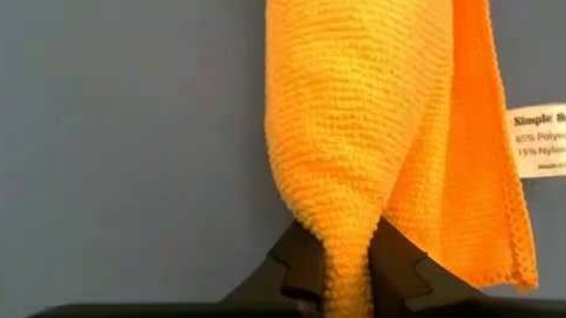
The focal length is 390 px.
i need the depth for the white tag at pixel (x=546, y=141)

about 11.7 centimetres

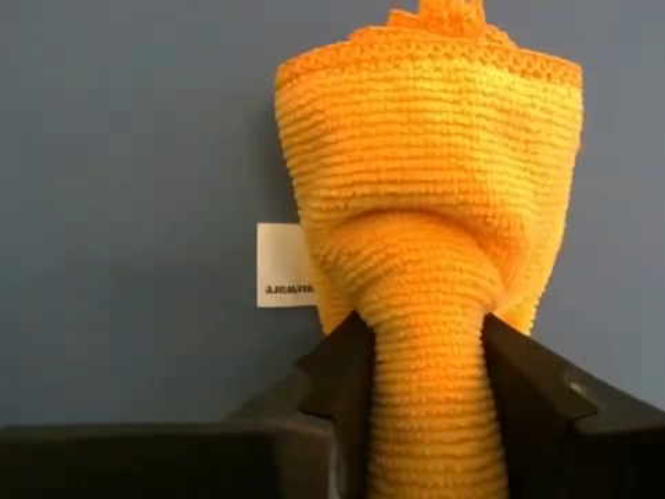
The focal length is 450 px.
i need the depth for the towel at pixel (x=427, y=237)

about 8.4 centimetres

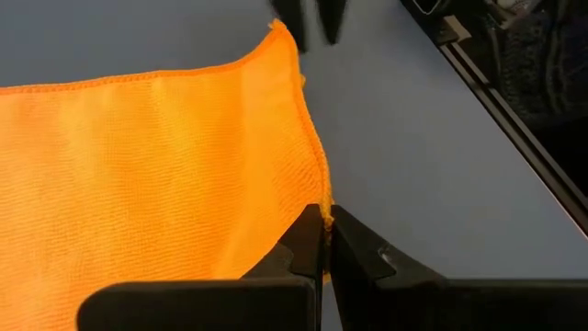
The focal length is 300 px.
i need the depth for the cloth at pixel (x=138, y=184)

about 15.4 centimetres

